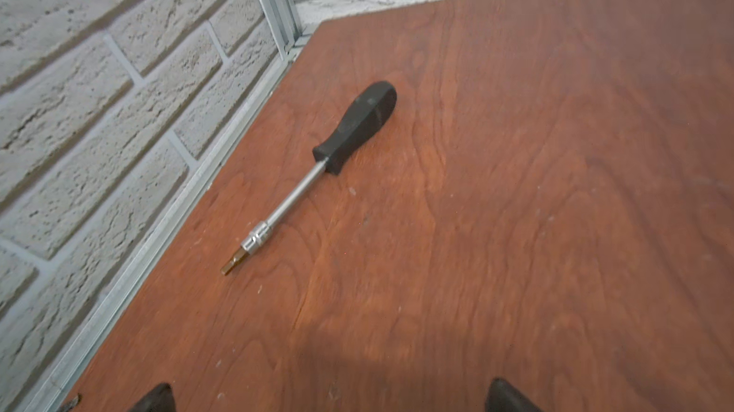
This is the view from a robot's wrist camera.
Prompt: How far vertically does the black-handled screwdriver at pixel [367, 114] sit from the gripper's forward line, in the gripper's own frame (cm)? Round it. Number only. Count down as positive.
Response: -4

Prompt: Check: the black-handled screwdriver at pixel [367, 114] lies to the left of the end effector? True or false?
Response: false

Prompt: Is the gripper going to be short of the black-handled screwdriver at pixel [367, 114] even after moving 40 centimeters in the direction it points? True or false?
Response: false

